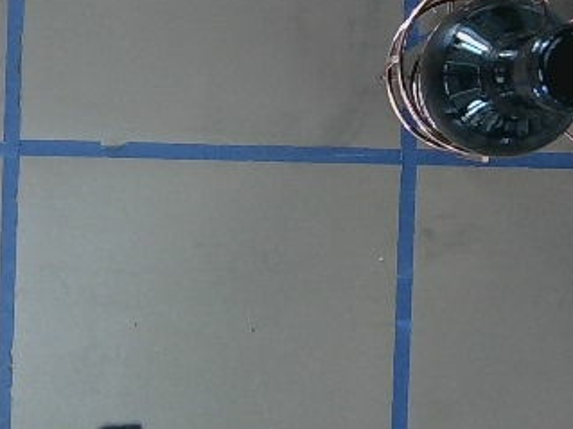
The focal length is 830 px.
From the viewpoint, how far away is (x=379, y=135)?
50.7 cm

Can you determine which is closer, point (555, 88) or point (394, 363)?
point (555, 88)

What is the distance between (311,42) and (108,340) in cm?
22.2

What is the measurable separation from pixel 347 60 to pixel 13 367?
10.98 inches

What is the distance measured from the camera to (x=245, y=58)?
50.5 cm

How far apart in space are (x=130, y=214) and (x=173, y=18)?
0.123 m

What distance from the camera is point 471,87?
0.335m

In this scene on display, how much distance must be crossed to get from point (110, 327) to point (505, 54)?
0.313 meters

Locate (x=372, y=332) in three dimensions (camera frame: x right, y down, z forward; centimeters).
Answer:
(5.3, 7.3, 52.0)

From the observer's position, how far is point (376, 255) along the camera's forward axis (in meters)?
0.515

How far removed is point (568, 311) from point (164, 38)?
0.301 metres

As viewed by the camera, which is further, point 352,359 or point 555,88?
point 352,359

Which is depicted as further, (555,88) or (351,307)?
(351,307)

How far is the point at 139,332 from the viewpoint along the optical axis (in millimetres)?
527

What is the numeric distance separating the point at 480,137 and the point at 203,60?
219 millimetres

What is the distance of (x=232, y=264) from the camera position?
52.0cm

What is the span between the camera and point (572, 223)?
0.507 meters

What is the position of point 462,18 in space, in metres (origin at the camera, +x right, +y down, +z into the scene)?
(0.076, -0.085, 0.350)

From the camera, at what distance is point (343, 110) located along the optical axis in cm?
50.6

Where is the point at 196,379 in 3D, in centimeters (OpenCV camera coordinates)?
(-5.5, 10.1, 52.9)

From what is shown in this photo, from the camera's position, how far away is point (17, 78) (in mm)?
514
